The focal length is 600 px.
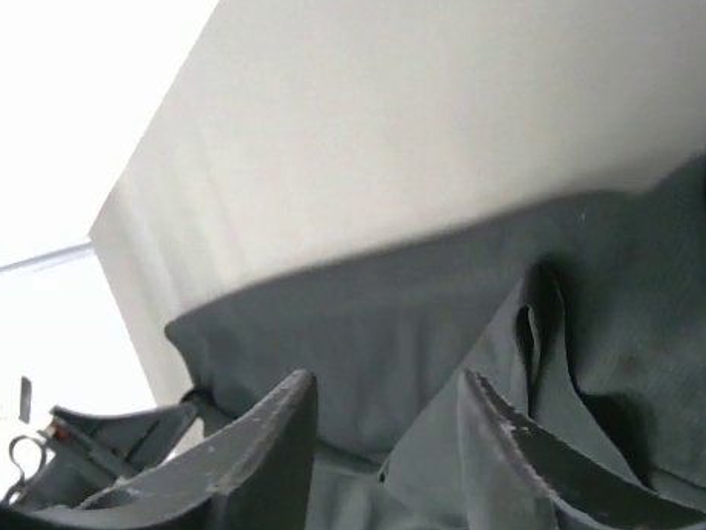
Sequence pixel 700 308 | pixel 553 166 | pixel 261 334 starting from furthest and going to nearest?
pixel 261 334, pixel 553 166, pixel 700 308

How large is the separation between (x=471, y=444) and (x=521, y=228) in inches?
3.56

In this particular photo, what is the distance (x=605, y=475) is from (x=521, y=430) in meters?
0.019

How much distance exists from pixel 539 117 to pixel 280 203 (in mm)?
188

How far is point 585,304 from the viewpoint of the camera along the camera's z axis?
0.561 ft

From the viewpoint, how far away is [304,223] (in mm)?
319

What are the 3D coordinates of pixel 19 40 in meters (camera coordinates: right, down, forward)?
(-0.172, -0.115, 0.329)

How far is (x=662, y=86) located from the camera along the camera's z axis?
0.141 m

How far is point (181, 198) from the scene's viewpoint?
47.9cm

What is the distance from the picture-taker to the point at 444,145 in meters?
0.212

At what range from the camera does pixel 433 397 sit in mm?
255

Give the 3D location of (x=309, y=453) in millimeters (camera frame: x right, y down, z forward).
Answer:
(-9, 38, 120)

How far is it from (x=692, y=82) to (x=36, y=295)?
3.261 ft

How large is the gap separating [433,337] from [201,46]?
22.1 centimetres

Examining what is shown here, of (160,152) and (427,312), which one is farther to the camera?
(160,152)

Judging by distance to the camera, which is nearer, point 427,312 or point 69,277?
point 427,312

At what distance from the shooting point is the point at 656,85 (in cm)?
14.2

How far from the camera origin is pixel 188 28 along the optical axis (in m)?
0.365

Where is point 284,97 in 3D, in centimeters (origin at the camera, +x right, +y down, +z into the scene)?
(-3.2, -8.0, 29.6)

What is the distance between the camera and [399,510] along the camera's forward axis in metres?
0.321

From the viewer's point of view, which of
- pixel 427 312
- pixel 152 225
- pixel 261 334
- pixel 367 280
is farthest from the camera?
pixel 152 225

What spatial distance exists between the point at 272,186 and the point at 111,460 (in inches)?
13.26

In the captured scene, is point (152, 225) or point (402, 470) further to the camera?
point (152, 225)
